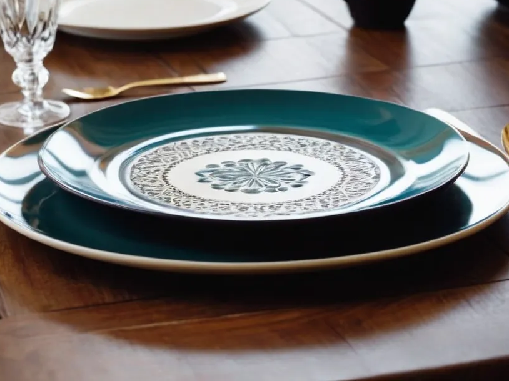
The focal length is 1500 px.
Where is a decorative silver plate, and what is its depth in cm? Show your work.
Location: (254, 154)
Opposite edges: (39, 157), (468, 154)
Apparent size = √((468 − 39)² + (157 − 154)²) = 429 px
Real size ≈ 27.4 cm
Depth = focal length × real size / apparent size = 1500 × 27.4 / 429 = 95.8 cm
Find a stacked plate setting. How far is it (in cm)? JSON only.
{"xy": [249, 182], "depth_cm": 92.8}
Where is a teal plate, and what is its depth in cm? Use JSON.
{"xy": [240, 243], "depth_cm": 85.3}
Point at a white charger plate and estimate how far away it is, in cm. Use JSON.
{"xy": [157, 1], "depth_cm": 140.3}
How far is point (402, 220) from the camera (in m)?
0.88
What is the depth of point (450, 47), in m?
1.30
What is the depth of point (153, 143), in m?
0.99
